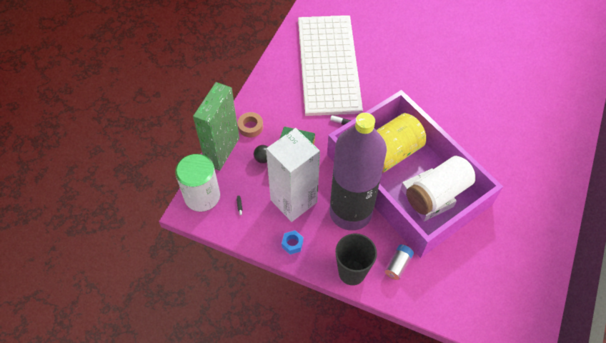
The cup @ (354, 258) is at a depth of 1.13 meters.
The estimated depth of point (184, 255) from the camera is 2.01 meters.
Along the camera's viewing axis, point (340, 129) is 1.21 meters out.
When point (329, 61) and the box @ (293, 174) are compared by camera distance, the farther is point (329, 61).
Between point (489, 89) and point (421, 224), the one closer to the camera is point (421, 224).
